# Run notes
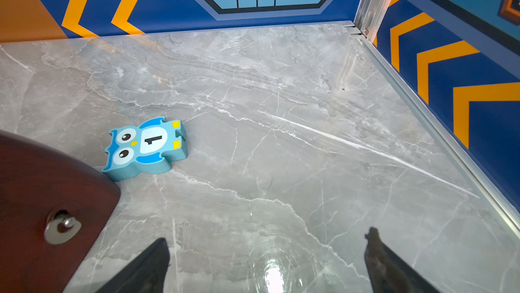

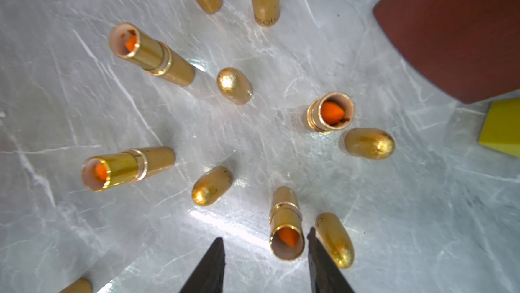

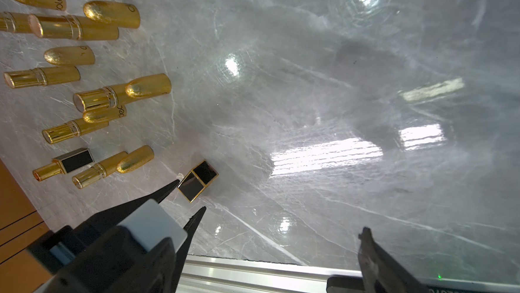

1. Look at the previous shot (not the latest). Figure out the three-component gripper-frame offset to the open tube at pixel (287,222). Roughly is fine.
right: 1 centimeter, up: 1 centimeter and forward: 0 centimeters
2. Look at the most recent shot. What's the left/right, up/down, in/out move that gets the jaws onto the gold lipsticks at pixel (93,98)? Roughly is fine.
left: 15 centimeters, up: 4 centimeters and forward: 10 centimeters
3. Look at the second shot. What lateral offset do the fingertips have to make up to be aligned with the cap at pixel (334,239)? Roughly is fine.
right: 4 centimeters
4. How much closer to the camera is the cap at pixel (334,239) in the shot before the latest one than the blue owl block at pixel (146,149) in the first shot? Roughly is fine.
7 centimeters
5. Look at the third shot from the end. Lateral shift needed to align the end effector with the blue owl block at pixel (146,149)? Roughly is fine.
left: 12 centimeters
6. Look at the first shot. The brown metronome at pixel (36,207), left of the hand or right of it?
left
